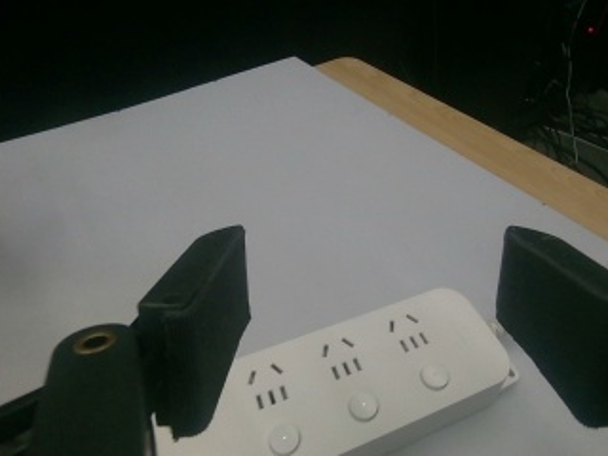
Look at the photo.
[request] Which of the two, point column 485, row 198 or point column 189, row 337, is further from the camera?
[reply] Point column 485, row 198
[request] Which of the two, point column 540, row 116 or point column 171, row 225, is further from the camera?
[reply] Point column 540, row 116
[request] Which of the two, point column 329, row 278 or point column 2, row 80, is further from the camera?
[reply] Point column 2, row 80
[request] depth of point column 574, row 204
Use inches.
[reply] 14.4 inches
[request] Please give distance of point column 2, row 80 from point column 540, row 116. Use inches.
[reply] 76.0 inches
